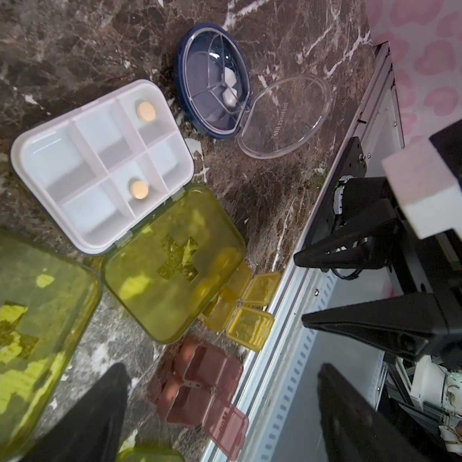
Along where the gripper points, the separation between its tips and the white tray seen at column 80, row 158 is 8 centimeters.
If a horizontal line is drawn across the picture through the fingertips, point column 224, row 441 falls below it.
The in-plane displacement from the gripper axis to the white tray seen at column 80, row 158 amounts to 7 centimeters to the left and 6 centimeters up.
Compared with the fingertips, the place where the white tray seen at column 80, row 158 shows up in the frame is higher.
